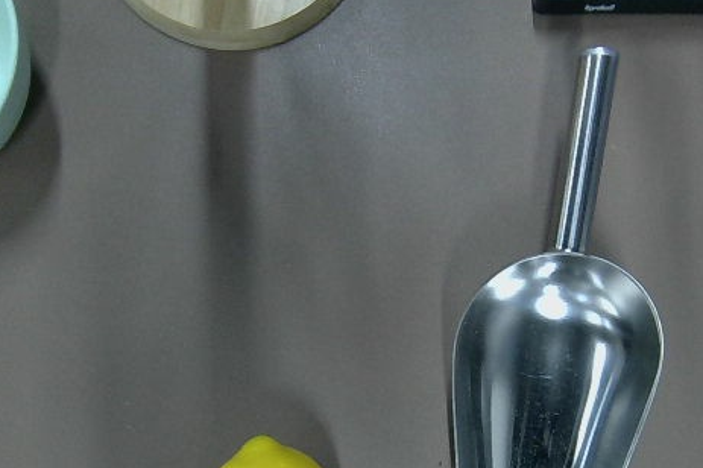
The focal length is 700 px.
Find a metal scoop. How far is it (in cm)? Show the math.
Pixel: (557, 339)
Edge pixels: (477, 294), (646, 294)
Size in the image = 646 - 477 = 169 px
Actual size ≈ 7.6 cm
Distance = focal length · actual size / size in the image = 700 · 7.6 / 169 = 31.5 cm
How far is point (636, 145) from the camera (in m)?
0.371
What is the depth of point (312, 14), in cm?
37.0
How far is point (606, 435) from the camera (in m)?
0.335
